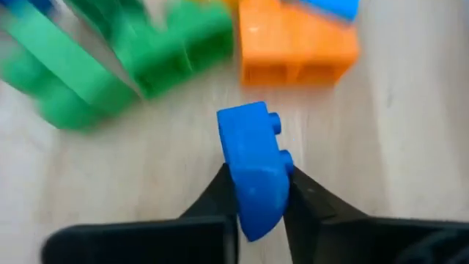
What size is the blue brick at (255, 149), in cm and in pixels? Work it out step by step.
True span ≈ 4.7 cm
Edge pixels: (245, 105), (274, 225)
Apparent span = sqrt((274 - 245)^2 + (225 - 105)^2) = 123 px
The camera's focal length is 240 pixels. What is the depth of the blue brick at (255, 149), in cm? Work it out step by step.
Distance from the camera = focal length * true span / apparent span = 240 * 4.7 / 123 = 9.2 cm
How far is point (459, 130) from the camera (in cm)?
15.1
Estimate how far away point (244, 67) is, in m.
0.129
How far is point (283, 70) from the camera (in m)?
0.137
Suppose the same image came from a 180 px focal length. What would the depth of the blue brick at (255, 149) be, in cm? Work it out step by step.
Distance from the camera = focal length * true span / apparent span = 180 * 4.7 / 123 = 6.9 cm
